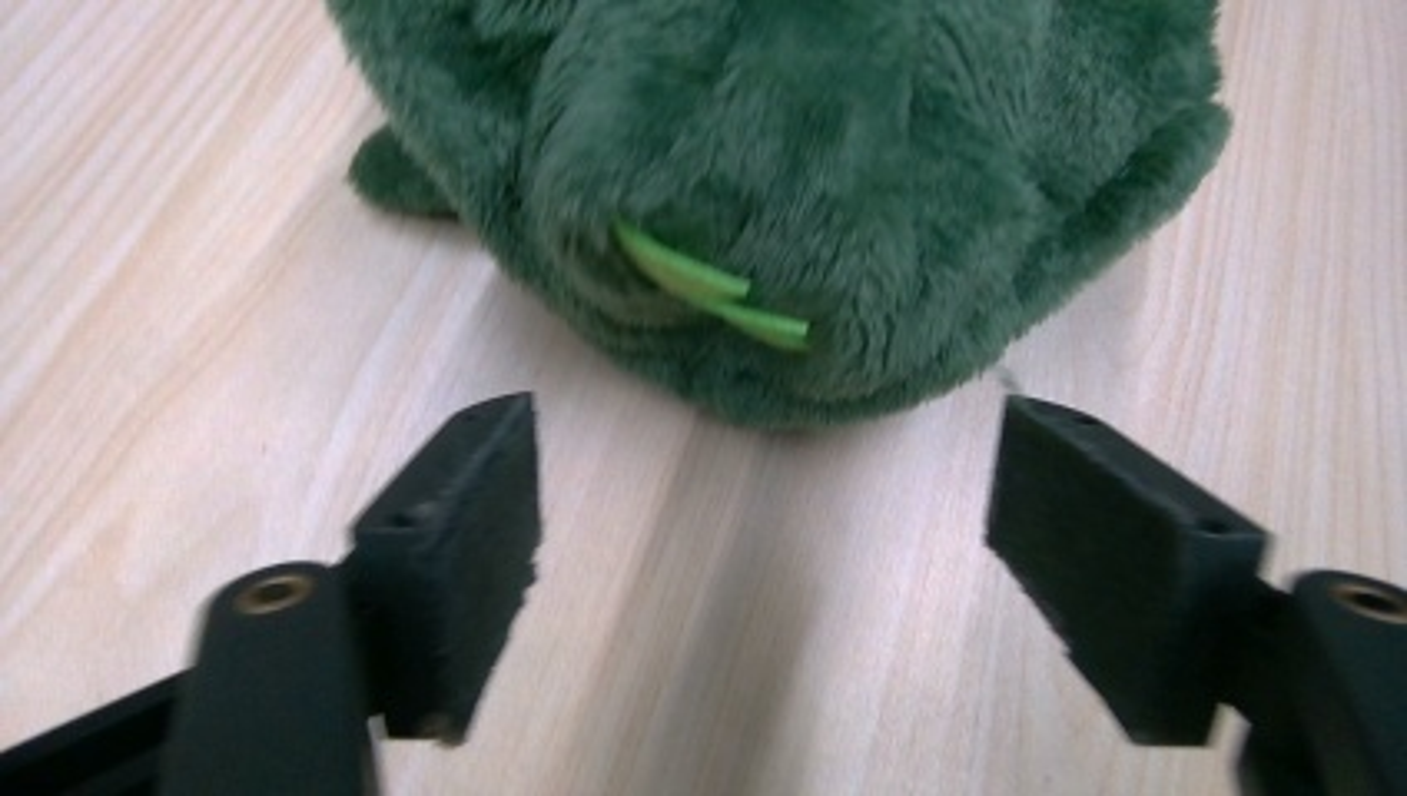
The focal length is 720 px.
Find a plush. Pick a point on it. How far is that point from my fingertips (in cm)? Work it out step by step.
Where the fingertips would meet: at (765, 446), depth ≈ 11.4 cm
Plush: at (804, 190), depth ≈ 10.7 cm
Forward = object depth - fingertip depth = 10.7 - 11.4 = -0.7 cm
Right of the fingertips ≈ 0.5 cm
Down from the fingertips ≈ -3.8 cm
Straight-line distance = √(forward² + right² + down²) = √((-0.7)² + 0.5² + (-3.8)²) = 3.9 cm
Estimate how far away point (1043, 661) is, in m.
0.145
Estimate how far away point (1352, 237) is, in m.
0.185
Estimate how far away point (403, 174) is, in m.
0.160
